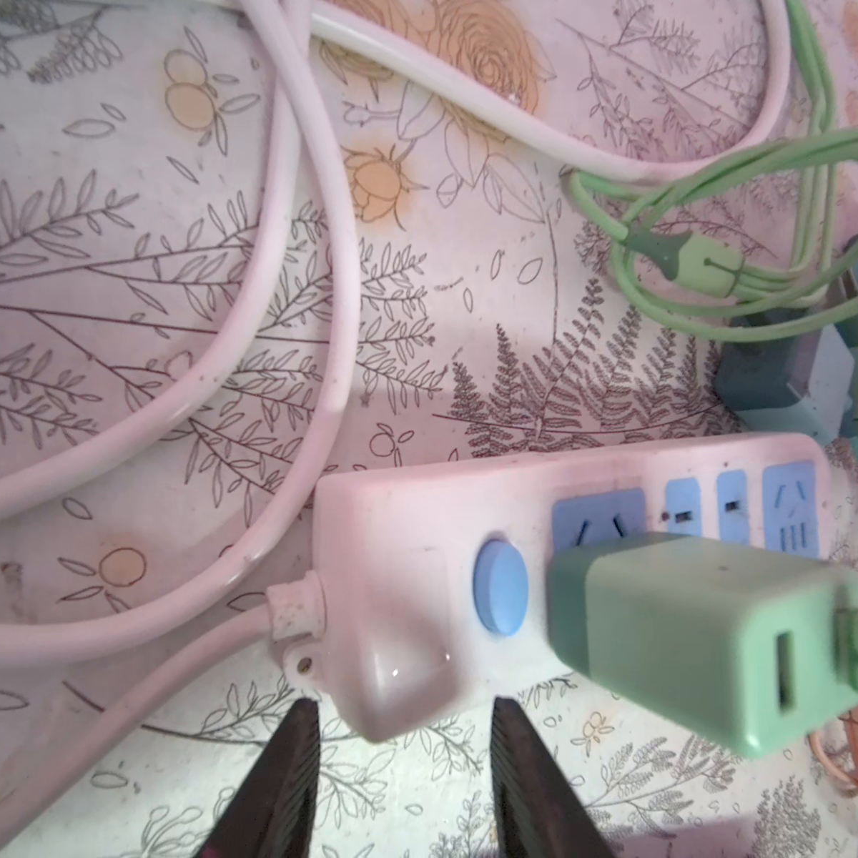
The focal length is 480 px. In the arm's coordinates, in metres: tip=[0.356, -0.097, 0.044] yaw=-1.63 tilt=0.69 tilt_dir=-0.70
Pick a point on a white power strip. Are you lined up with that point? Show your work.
White power strip: at (412, 594)
Where the gripper would land, going straight down: (412, 716)
Error right in the image ≈ -0.001 m
Error up in the image ≈ 0.022 m
Image right, in the arm's axes = (cos(yaw), sin(yaw)) = (cos(-1.63), sin(-1.63)) = (-0.059, -0.998)
Image up, in the arm's axes = (-sin(yaw), cos(yaw)) = (0.998, -0.059)
Move = error right · image right + error up · image up = -0.001 · (-0.059, -0.998) + 0.022 · (0.998, -0.059) = (0.022, 0.000) m
Target = tip + move = (0.356, -0.097) + (0.022, 0.000) = (0.378, -0.097) m
Length of the move = √(0.022² + 0.000²) = 0.022 m
Lined up (within 0.02 m)? 0.022 ≥ 0.02, so no
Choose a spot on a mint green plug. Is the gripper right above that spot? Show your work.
Mint green plug: at (701, 632)
Where the gripper would land, going straight down: (412, 716)
Error right in the image ≈ 0.036 m
Error up in the image ≈ 0.019 m
Image right, in the arm's axes = (cos(yaw), sin(yaw)) = (cos(-1.63), sin(-1.63)) = (-0.059, -0.998)
Image up, in the arm's axes = (-sin(yaw), cos(yaw)) = (0.998, -0.059)
Move = error right · image right + error up · image up = 0.036 · (-0.059, -0.998) + 0.019 · (0.998, -0.059) = (0.017, -0.037) m
Target = tip + move = (0.356, -0.097) + (0.017, -0.037) = (0.373, -0.134) m
Length of the move = √(0.017² + (-0.037)²) = 0.041 m
Lined up (within 0.02 m)? 0.041 ≥ 0.02, so no
